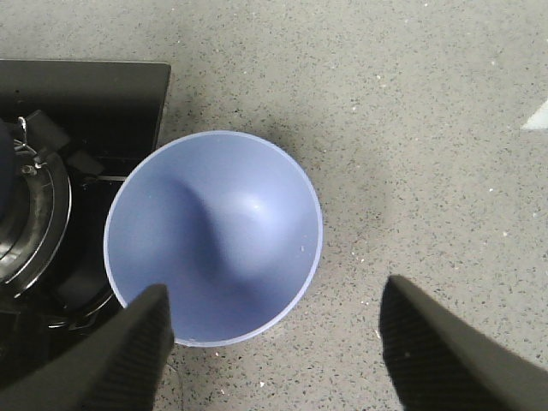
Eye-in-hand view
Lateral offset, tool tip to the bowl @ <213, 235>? Looks like 5.0 cm to the left.
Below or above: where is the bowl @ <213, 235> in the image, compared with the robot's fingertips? In the image, the bowl @ <213, 235> is above the robot's fingertips.
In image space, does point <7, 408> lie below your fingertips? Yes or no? Yes.
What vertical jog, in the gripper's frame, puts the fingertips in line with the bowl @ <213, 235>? It's 8.1 cm down.
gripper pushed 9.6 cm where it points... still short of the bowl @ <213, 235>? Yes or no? Yes.
